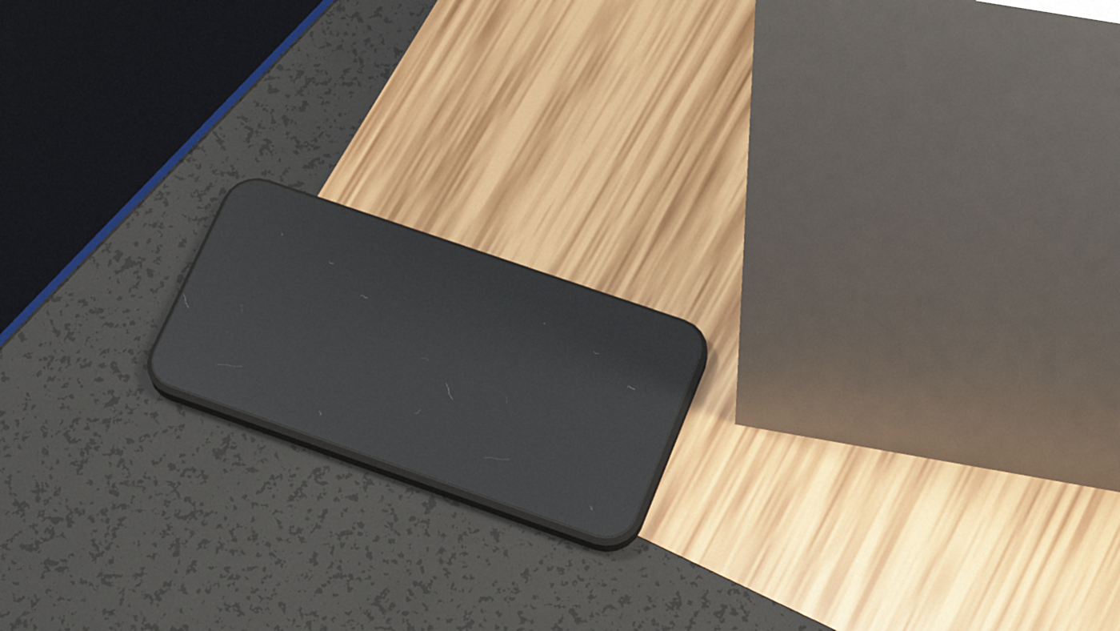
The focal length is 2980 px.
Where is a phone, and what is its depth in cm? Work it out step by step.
Location: (430, 363)
Endpoints: (187, 275), (673, 446)
Size in the image = sqrt((673 - 187)^2 + (446 - 275)^2) = 515 px
Actual size ≈ 14.7 cm
Distance from the camera = focal length * actual size / size in the image = 2980 * 14.7 / 515 = 85.1 cm
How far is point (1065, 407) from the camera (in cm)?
77.5
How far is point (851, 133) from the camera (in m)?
0.664
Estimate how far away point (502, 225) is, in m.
0.859
